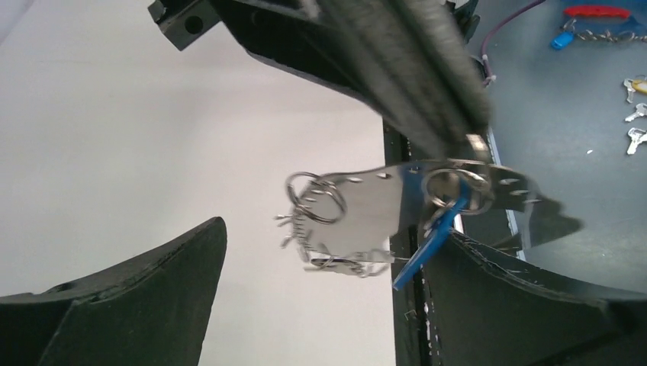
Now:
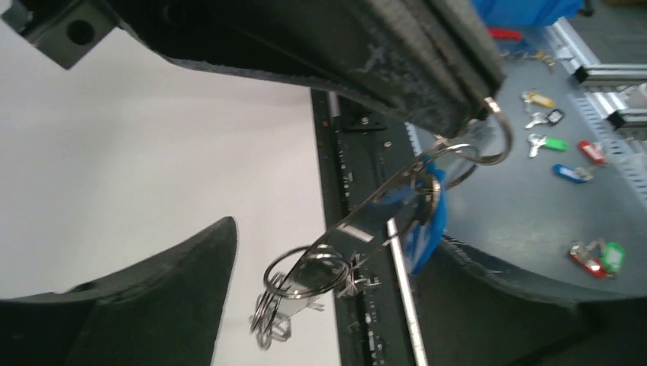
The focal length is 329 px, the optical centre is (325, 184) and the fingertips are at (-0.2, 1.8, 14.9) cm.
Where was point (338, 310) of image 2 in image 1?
[395, 297]
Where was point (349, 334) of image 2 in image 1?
[405, 321]
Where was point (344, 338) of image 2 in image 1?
[400, 324]
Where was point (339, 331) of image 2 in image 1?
[395, 317]
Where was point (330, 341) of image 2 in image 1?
[387, 326]
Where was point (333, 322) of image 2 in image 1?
[391, 308]
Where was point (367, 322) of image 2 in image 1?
[425, 312]
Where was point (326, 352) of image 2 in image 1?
[382, 336]
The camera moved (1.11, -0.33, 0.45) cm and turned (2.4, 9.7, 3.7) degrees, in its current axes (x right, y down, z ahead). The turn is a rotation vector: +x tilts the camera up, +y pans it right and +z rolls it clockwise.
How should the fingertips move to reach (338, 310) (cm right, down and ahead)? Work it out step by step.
In image 1: (395, 297)
Lens distortion: small
Without the rotation = (395, 297) rotated by (-2.4, -9.7, -3.7) degrees = (346, 307)
Shift in x = 346 - 338 = 8 px, too small to triangulate
Depth ≈ 38.2 cm
Right of the camera ≈ 1.5 cm
Down from the camera ≈ 14.8 cm
From the fingertips = (right, down, depth) - fingertips = (1.5, 14.8, 38.2) - (-0.2, 1.8, 14.9) = (1.7, 13.0, 23.3) cm
If I closed now, would that point be between the fingertips? no
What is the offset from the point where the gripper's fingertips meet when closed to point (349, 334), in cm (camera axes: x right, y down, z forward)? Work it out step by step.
In image 1: (405, 321)
Lens distortion: small
Without the rotation = (405, 321) rotated by (-2.4, -9.7, -3.7) degrees = (358, 330)
Shift in x = 358 - 349 = 9 px, too small to triangulate
Depth ≈ 37.0 cm
Right of the camera = (x - centre x) · depth / focal length = (349 - 325) · 37.0 / 329 = 2.7 cm
Down from the camera = (y - centre y) · depth / focal length = (334 - 184) · 37.0 / 329 = 16.9 cm
From the fingertips = (right, down, depth) - fingertips = (2.7, 16.9, 37.0) - (-0.2, 1.8, 14.9) = (2.9, 15.1, 22.1) cm
If I closed now, would that point be between the fingertips? no
